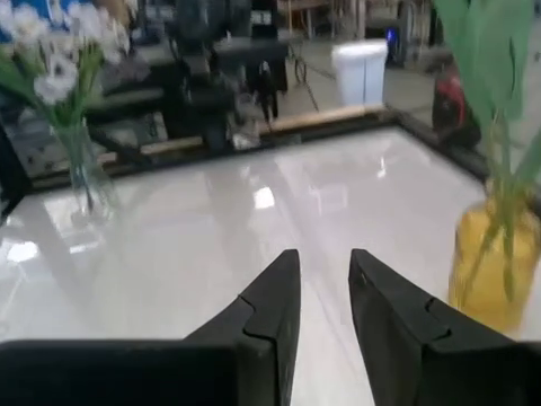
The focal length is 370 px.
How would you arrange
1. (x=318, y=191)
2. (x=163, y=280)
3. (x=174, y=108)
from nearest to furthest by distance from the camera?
(x=163, y=280) < (x=318, y=191) < (x=174, y=108)

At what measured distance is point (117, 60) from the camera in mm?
482

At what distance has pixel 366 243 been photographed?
431 millimetres

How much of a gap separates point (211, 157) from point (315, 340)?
450mm

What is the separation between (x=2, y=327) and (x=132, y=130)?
0.719 metres

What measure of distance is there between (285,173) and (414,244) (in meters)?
0.264

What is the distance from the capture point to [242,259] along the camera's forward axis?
0.438 meters

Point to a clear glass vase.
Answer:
[89, 181]

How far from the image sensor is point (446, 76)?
2594 millimetres

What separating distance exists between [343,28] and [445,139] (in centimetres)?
466.9

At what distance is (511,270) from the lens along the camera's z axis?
272 mm

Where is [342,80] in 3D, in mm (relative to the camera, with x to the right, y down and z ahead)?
(598, -1015, 2997)

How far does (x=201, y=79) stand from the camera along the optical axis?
632 millimetres

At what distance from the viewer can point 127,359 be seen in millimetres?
35

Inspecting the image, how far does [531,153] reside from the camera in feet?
0.825

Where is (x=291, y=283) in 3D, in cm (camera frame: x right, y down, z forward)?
(0.5, 1.8, 8.1)

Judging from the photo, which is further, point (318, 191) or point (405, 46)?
point (405, 46)

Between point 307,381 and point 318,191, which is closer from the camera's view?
point 307,381
